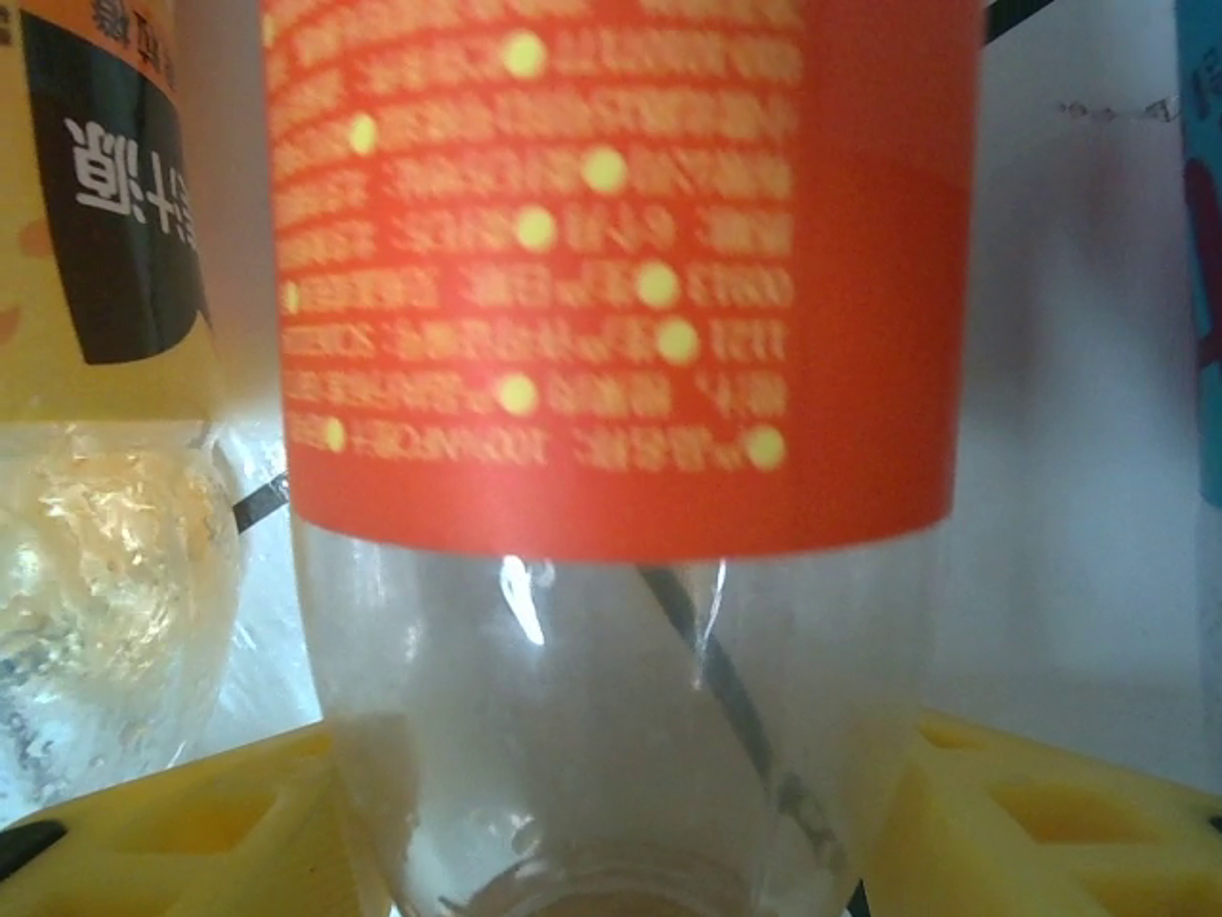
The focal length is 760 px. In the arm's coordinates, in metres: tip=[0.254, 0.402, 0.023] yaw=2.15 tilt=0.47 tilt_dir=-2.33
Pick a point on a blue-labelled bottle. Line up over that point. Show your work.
Blue-labelled bottle: at (1203, 230)
Where the gripper would land: (627, 744)
Error right in the picture: about 0.070 m
Error up in the picture: about 0.061 m
Picture right, in the arm's axes = (cos(yaw), sin(yaw)) = (cos(2.15), sin(2.15)) = (-0.547, 0.837)
Picture up, in the arm's axes = (-sin(yaw), cos(yaw)) = (-0.837, -0.547)
Move = error right * picture right + error up * picture up = 0.070 * (-0.547, 0.837) + 0.061 * (-0.837, -0.547) = (-0.089, 0.025) m
Target = tip + move = (0.254, 0.402) + (-0.089, 0.025) = (0.165, 0.427) m
Length of the move = sqrt((-0.089)^2 + 0.025^2) = 0.092 m
Lined up before the move (within 0.02 m)? 0.092 >= 0.02, so no
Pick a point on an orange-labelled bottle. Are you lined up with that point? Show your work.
Orange-labelled bottle: at (611, 287)
Where the gripper would land: (627, 744)
Error right in the picture: about 0.006 m, ignoring height (the point only appears left of the landing spot because of the viewpoint)
Error up in the picture: about 0.045 m
Picture right, in the arm's axes = (cos(yaw), sin(yaw)) = (cos(2.15), sin(2.15)) = (-0.547, 0.837)
Picture up, in the arm's axes = (-sin(yaw), cos(yaw)) = (-0.837, -0.547)
Move = error right * picture right + error up * picture up = 0.006 * (-0.547, 0.837) + 0.045 * (-0.837, -0.547) = (-0.041, -0.020) m
Target = tip + move = (0.254, 0.402) + (-0.041, -0.020) = (0.213, 0.382) m
Length of the move = sqrt((-0.041)^2 + (-0.020)^2) = 0.046 m
Lined up (within 0.02 m)? 0.046 >= 0.02, so no
